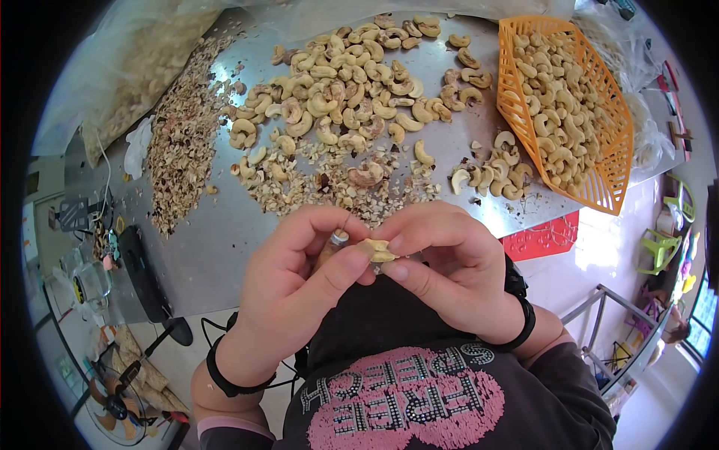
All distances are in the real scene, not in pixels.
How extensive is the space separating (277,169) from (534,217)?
284 mm

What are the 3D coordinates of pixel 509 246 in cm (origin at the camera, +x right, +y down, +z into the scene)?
(30.8, 1.7, 45.6)

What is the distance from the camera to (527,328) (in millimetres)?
179

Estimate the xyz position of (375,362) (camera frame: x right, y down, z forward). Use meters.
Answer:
(0.002, 0.126, 0.210)

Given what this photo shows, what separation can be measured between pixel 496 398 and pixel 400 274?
0.143m

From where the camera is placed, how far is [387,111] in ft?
0.607

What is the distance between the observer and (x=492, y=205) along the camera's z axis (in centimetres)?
21.6

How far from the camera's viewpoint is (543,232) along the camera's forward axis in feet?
1.457

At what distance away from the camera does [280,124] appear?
19.5cm

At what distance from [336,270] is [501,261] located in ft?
0.330

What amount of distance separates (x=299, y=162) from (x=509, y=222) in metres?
0.228

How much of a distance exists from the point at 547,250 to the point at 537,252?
38 millimetres

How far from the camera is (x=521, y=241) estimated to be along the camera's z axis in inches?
17.77

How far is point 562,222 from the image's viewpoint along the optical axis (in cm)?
43.9

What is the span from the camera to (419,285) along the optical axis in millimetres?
134

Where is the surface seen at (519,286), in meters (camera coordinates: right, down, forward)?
(0.159, 0.052, 0.211)

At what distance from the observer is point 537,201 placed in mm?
215

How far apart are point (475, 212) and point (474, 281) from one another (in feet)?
0.359
